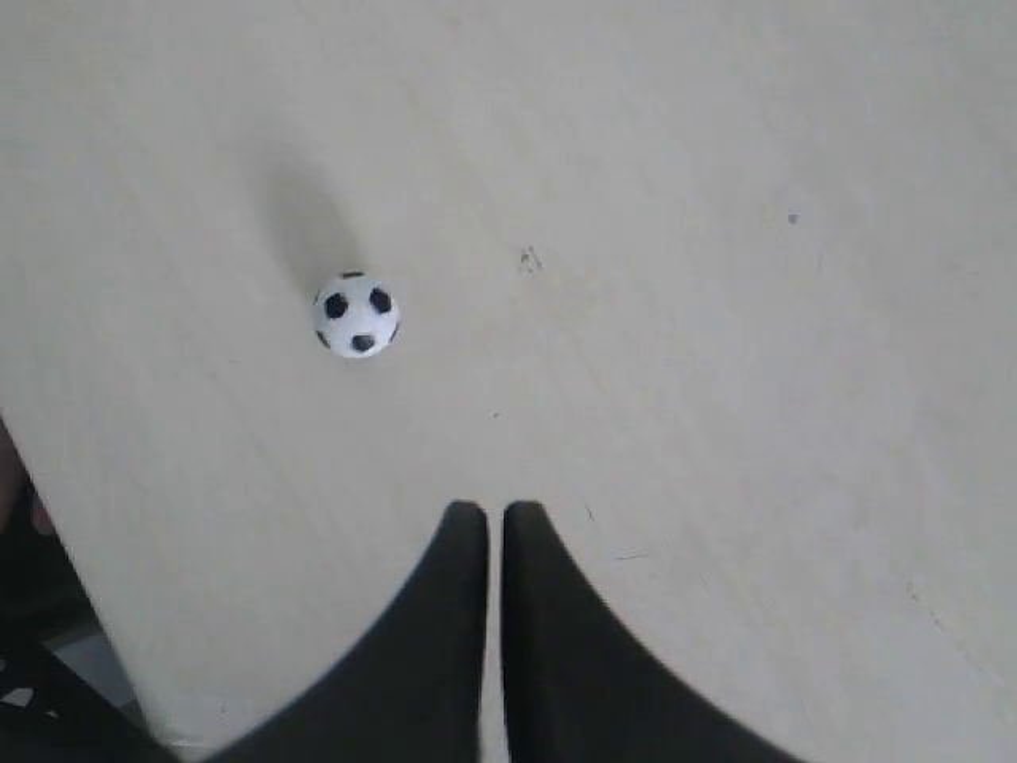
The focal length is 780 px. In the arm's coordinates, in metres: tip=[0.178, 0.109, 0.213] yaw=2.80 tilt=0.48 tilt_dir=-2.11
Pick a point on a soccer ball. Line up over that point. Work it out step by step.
Soccer ball: pixel (355, 309)
Where the gripper would land: (443, 479)
Offset right in the image ≈ -0.040 m
Offset up in the image ≈ 0.073 m
Image right, in the arm's axes = (cos(yaw), sin(yaw)) = (cos(2.80), sin(2.80)) = (-0.942, 0.335)
Image up, in the arm's axes = (-sin(yaw), cos(yaw)) = (-0.335, -0.942)
Move = offset right · image right + offset up · image up = -0.040 · (-0.942, 0.335) + 0.073 · (-0.335, -0.942) = (0.013, -0.082) m
New position = tip + move = (0.178, 0.109) + (0.013, -0.082) = (0.191, 0.027) m
Length of the move = √(0.013² + (-0.082)²) = 0.083 m
Lined up before moving (within 0.02 m)? 0.083 ≥ 0.02, so no
